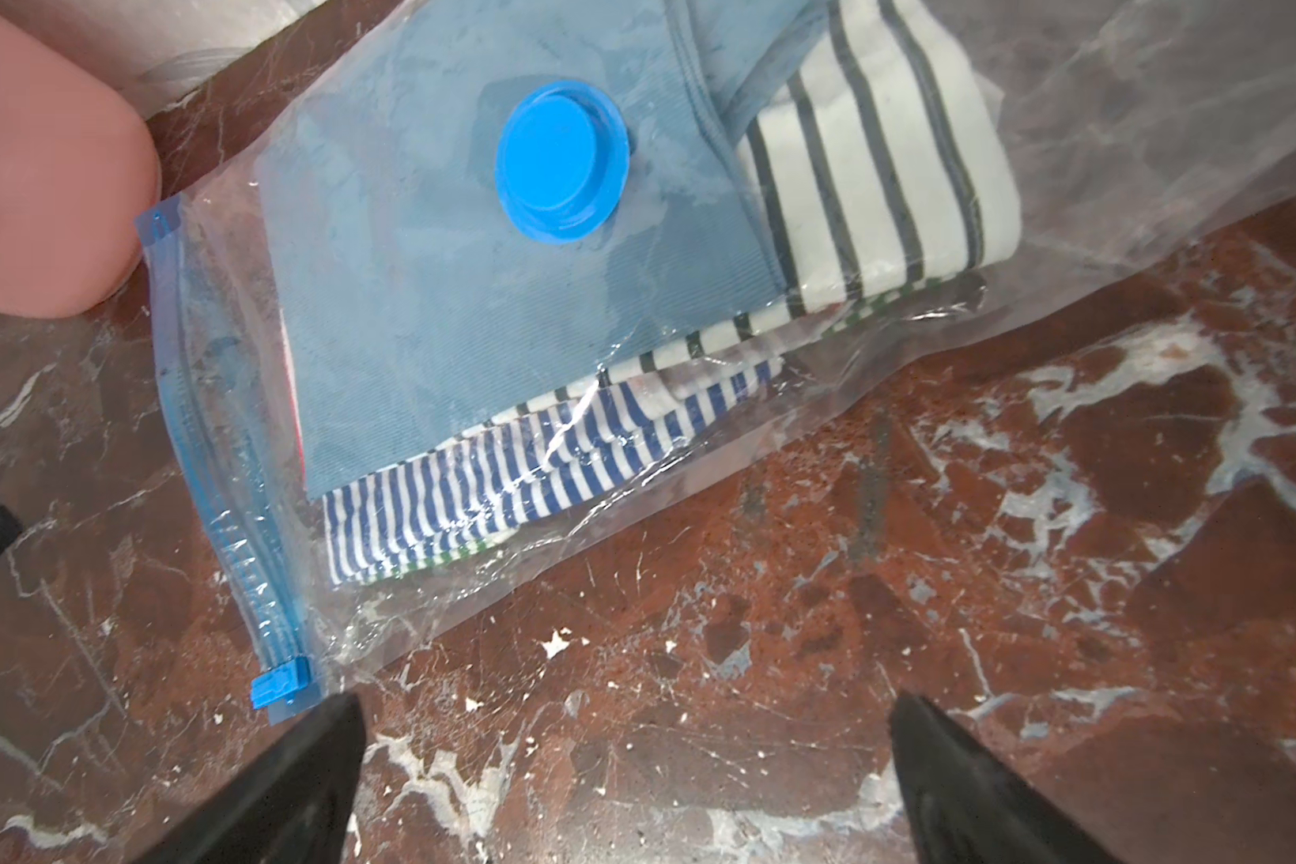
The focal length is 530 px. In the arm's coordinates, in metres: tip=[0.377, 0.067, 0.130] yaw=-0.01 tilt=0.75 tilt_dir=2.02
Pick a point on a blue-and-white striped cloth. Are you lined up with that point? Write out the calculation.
Blue-and-white striped cloth: at (545, 462)
Where the gripper would land if it went straight down: (746, 615)
Error right in the picture ≈ -0.077 m
Error up in the picture ≈ 0.056 m
Picture right, in the arm's axes = (cos(yaw), sin(yaw)) = (cos(-0.01), sin(-0.01)) = (1.000, -0.010)
Picture up, in the arm's axes = (-sin(yaw), cos(yaw)) = (0.010, 1.000)
Move = error right × picture right + error up × picture up = -0.077 × (1.000, -0.010) + 0.056 × (0.010, 1.000) = (-0.076, 0.057) m
Goal = tip + move = (0.377, 0.067) + (-0.076, 0.057) = (0.301, 0.124) m
Distance to move = √((-0.076)² + 0.057²) = 0.095 m
Lined up (within 0.02 m)? 0.095 ≥ 0.02, so no
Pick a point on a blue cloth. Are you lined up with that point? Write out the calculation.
Blue cloth: at (444, 317)
Where the gripper would land if it went straight down: (746, 615)
Error right in the picture ≈ -0.113 m
Error up in the picture ≈ 0.112 m
Picture right, in the arm's axes = (cos(yaw), sin(yaw)) = (cos(-0.01), sin(-0.01)) = (1.000, -0.010)
Picture up, in the arm's axes = (-sin(yaw), cos(yaw)) = (0.010, 1.000)
Move = error right × picture right + error up × picture up = -0.113 × (1.000, -0.010) + 0.112 × (0.010, 1.000) = (-0.112, 0.113) m
Goal = tip + move = (0.377, 0.067) + (-0.112, 0.113) = (0.265, 0.180) m
Distance to move = √((-0.112)² + 0.113²) = 0.159 m
Lined up (within 0.02 m)? 0.159 ≥ 0.02, so no
